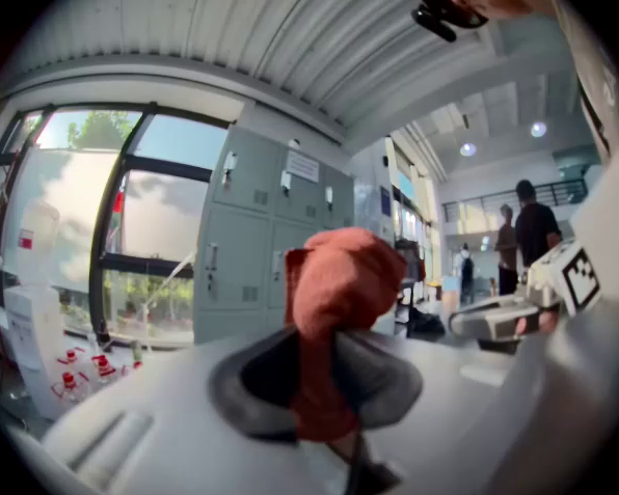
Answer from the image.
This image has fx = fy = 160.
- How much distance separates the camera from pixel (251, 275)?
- Somewhere near 66.8 centimeters.
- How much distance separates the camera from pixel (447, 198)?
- Somewhere near 464.2 centimeters.
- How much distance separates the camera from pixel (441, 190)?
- Somewhere near 480.0 centimeters.
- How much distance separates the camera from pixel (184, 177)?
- Somewhere near 105.1 centimeters.
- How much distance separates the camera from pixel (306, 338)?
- Somewhere near 8.8 centimeters.
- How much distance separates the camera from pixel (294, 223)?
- Somewhere near 80.8 centimeters.
